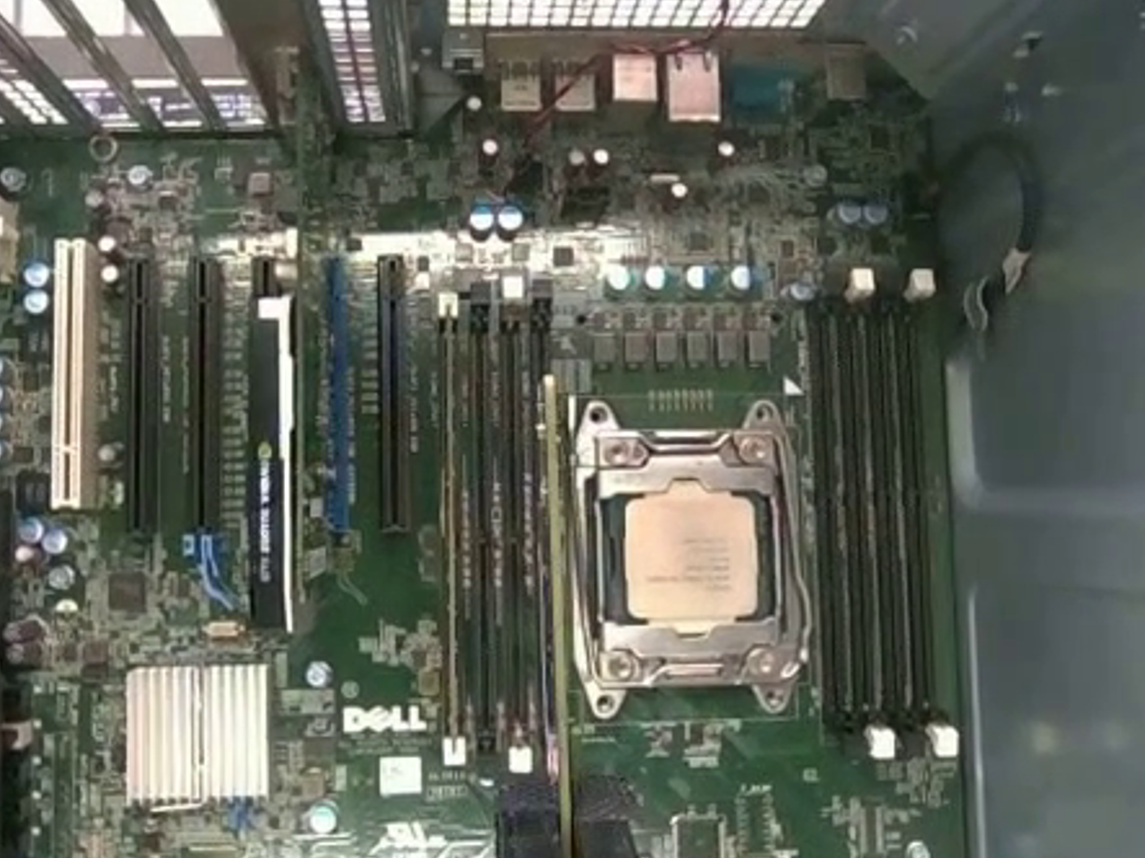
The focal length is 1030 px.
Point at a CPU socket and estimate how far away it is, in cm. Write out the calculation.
Pixel: (693, 600)
Edge pixels: (692, 430), (692, 686)
Apparent size = 686 - 430 = 256 px
Physical size ~ 8.3 cm
Distance = focal length * physical size / apparent size = 1030 * 8.3 / 256 = 33.4 cm
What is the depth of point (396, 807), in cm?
33.0
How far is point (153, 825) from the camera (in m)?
0.325
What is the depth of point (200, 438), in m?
0.330
